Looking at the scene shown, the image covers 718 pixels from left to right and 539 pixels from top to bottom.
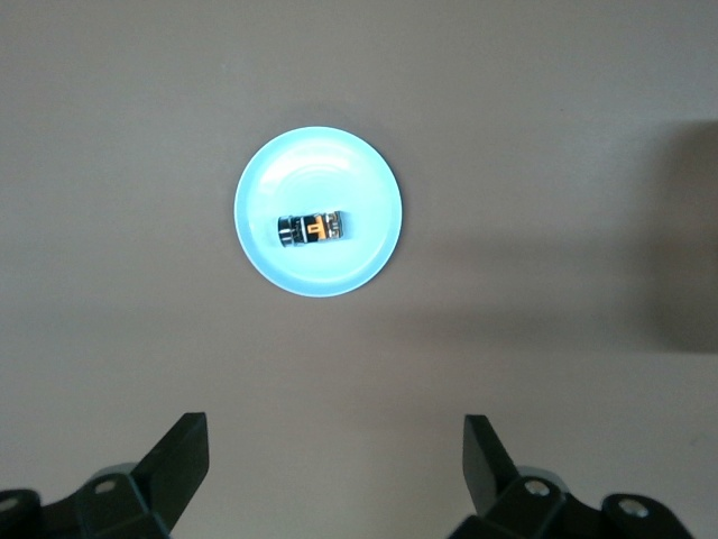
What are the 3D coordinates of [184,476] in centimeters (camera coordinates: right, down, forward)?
(-5.5, 6.2, 13.2)

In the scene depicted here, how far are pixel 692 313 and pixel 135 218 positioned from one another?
65.4 cm

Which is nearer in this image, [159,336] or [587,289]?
[587,289]

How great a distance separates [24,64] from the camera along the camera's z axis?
484 mm

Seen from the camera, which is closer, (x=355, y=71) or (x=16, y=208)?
(x=355, y=71)

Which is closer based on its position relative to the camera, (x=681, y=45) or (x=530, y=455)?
(x=681, y=45)

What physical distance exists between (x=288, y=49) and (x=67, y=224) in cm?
33.0

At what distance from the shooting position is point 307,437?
545 millimetres

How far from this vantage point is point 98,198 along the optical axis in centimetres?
50.6

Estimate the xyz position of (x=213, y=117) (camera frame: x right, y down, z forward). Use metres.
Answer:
(-0.166, -0.175, 0.484)

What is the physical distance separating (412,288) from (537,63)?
10.83 inches

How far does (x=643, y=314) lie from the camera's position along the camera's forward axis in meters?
0.495

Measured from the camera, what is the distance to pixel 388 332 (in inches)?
20.30

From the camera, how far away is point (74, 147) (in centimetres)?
49.7

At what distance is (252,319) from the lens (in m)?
0.522

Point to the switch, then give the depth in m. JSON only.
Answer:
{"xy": [312, 228], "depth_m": 0.465}

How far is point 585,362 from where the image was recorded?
50.9 cm

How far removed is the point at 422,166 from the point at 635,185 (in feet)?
0.767
